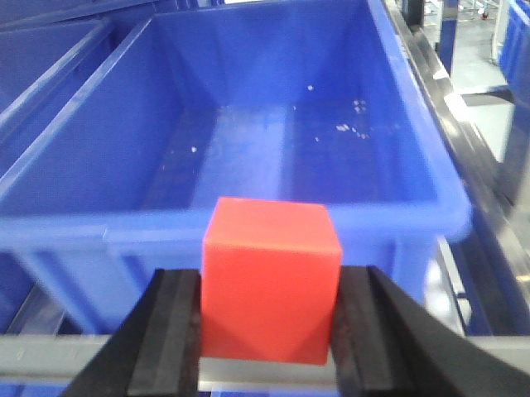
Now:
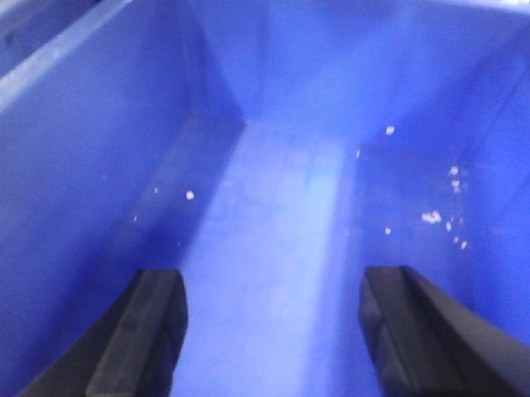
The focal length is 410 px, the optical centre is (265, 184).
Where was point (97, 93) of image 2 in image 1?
[131, 88]
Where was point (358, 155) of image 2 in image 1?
[295, 108]
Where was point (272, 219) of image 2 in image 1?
[246, 150]
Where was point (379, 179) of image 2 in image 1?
[309, 117]
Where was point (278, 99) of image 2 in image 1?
[237, 86]
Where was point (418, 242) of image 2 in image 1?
[335, 141]
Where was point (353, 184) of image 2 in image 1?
[293, 123]
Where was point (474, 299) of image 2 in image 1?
[369, 159]
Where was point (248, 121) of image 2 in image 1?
[222, 106]
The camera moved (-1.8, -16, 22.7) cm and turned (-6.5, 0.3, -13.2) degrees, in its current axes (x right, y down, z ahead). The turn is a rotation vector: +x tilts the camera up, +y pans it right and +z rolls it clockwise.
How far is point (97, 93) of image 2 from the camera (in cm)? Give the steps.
In image 1: (131, 88)
Lens distortion: small
Without the rotation = (131, 88) rotated by (6.5, -0.3, 13.2) degrees = (155, 8)
Disparity in y = 8 - 93 = -85 px
Pixels from centre = 8 - 184 = -176 px
Depth = (focal length · move down - pixels from centre · move ahead) / disparity = (410 · (-16) - (-176) · 22.7) / (-85) = (-6560 - (-3995.2)) / (-85) = -2564.8 / (-85) = 30.2 cm
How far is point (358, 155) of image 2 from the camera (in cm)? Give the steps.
In image 1: (295, 108)
Lens distortion: small
Without the rotation = (295, 108) rotated by (6.5, -0.3, 13.2) degrees = (316, 68)
Disparity in y = 68 - 155 = -87 px
Pixels from centre = 68 - 184 = -116 px
Depth = (focal length · move down - pixels from centre · move ahead) / disparity = (410 · (-16) - (-116) · 22.7) / (-87) = (-6560 - (-2633.2)) / (-87) = -3926.8 / (-87) = 45.1 cm
